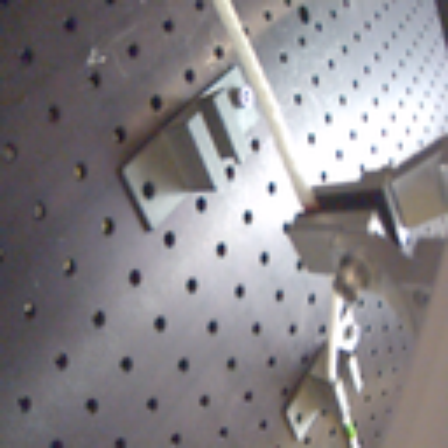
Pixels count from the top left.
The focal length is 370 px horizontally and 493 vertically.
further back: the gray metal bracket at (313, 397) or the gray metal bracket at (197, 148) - The gray metal bracket at (313, 397)
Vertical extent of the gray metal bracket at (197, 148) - 30 millimetres
